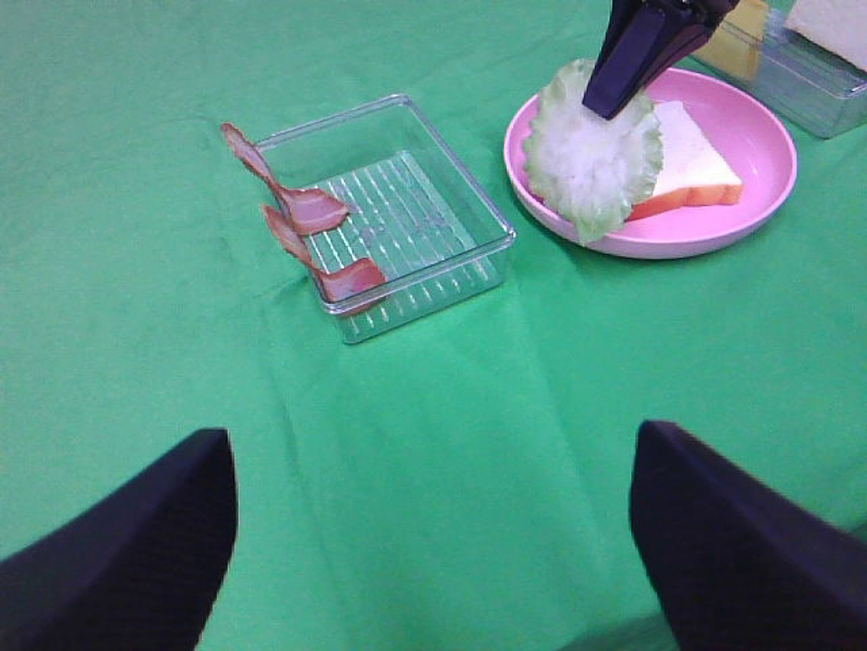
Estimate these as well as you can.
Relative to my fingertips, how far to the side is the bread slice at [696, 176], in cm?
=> right: 19.7 cm
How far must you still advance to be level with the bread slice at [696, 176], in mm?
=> 380 mm
